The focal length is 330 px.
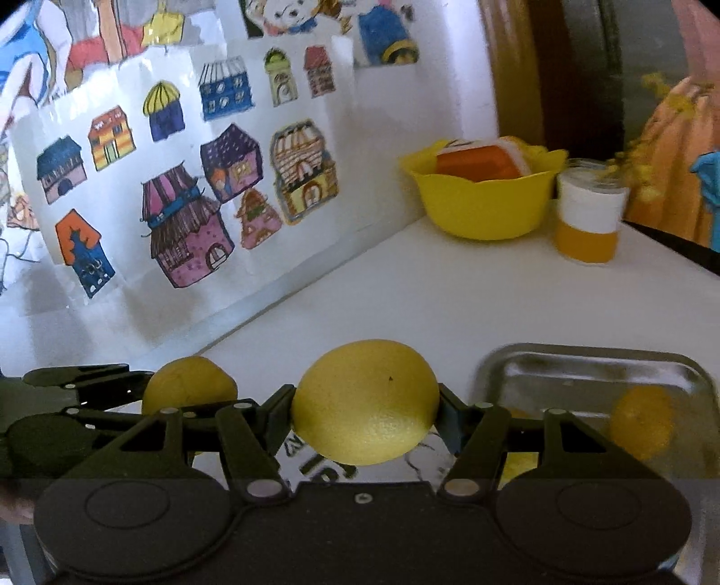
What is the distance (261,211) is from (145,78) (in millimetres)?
181

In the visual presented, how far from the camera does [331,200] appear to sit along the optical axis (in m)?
0.373

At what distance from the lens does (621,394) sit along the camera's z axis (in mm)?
191

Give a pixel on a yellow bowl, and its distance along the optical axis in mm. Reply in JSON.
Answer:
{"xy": [486, 207], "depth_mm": 335}

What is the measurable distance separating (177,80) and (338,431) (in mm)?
302

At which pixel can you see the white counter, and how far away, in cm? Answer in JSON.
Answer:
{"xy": [450, 293], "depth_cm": 33.5}

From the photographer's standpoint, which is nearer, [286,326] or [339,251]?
[286,326]

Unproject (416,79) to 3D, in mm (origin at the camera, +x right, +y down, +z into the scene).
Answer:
(74, -329, 392)

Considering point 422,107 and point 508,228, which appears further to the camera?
point 422,107

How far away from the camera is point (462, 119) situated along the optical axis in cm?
48.1

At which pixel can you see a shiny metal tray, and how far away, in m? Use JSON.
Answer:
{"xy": [594, 365], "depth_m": 0.210}

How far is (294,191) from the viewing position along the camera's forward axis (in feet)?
1.095

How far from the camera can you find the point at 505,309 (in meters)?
0.299

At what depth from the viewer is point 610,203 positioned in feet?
0.866

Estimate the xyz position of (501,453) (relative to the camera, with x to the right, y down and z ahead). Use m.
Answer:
(0.032, 0.033, 0.068)

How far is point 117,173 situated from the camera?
210 millimetres

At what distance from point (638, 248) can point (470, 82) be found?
14.08 inches

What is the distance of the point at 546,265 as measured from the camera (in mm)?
337

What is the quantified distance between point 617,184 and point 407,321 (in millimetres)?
266

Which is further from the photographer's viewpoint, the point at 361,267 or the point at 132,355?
the point at 361,267
